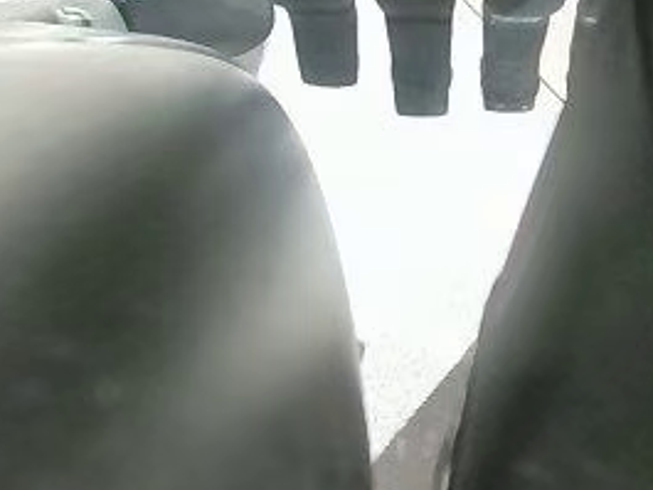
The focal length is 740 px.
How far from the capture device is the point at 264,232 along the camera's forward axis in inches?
3.11

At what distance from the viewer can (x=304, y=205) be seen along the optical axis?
84 millimetres

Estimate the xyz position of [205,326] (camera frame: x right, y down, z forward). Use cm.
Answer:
(-1.0, 0.7, 7.3)

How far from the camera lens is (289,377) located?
7.5 centimetres

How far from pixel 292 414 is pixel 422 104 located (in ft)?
0.298

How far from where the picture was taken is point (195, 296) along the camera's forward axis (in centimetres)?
7.3

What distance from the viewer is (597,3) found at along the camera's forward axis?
7.2cm

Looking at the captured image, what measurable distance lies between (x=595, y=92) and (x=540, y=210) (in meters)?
0.012

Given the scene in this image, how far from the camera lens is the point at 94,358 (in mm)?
68

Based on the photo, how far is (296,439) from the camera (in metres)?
0.073

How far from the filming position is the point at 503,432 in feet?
0.216

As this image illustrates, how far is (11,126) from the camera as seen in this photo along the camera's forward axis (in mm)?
76

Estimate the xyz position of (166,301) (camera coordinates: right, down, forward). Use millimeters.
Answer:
(-13, 5, 72)

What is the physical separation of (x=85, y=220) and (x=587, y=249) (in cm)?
4.4

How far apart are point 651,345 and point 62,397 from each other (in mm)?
46

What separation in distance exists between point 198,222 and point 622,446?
4.4cm

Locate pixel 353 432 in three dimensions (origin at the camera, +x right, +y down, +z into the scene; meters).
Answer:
(0.003, 0.019, 0.079)
